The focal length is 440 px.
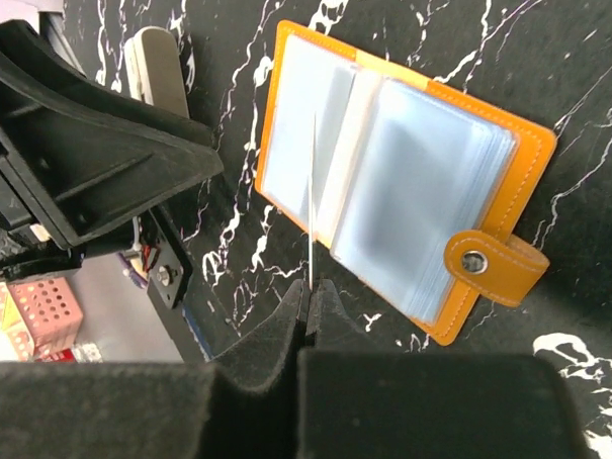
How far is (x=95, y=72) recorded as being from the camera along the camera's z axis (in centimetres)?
47.9

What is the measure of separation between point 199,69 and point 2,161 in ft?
0.52

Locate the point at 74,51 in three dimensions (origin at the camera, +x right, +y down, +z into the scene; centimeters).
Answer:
(-26.2, -20.3, 51.6)

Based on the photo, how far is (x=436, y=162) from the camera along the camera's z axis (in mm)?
176

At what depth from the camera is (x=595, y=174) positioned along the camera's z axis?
142 mm

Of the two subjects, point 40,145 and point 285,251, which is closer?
point 40,145

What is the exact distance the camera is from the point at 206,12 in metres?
0.30

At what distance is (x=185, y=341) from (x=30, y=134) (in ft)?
0.91

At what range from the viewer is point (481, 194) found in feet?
0.54

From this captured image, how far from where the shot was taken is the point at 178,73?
13.25 inches

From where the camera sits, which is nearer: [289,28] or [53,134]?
[53,134]

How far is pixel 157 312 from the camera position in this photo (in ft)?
1.58

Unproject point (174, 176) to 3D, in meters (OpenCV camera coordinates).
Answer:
(-0.069, -0.028, 0.237)

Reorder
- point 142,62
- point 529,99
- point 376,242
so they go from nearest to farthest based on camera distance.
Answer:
point 529,99, point 376,242, point 142,62

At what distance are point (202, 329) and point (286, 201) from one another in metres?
0.21

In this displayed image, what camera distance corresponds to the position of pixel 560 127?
0.485ft

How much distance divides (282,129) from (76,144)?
0.10 m

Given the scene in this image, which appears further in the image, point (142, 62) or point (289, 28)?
point (142, 62)

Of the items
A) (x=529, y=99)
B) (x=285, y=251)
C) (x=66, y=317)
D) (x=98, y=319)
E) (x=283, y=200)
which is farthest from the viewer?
(x=66, y=317)

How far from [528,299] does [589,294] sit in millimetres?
23

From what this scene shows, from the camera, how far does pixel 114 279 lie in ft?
1.89

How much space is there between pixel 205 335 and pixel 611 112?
1.185 feet

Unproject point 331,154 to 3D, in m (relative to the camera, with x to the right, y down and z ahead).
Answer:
(0.013, -0.038, 0.223)
